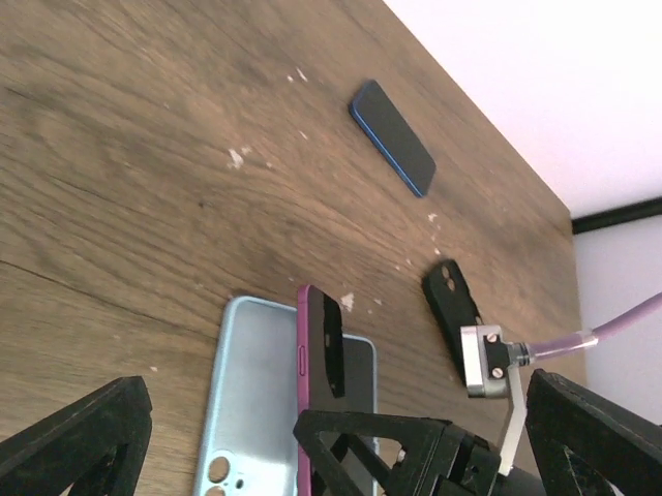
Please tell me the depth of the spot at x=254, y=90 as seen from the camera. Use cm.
37 cm
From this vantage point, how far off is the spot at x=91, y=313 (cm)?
24 cm
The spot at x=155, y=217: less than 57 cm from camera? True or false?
True
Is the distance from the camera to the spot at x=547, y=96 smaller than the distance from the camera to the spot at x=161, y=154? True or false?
False
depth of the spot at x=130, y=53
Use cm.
30 cm
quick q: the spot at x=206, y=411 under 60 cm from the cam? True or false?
True
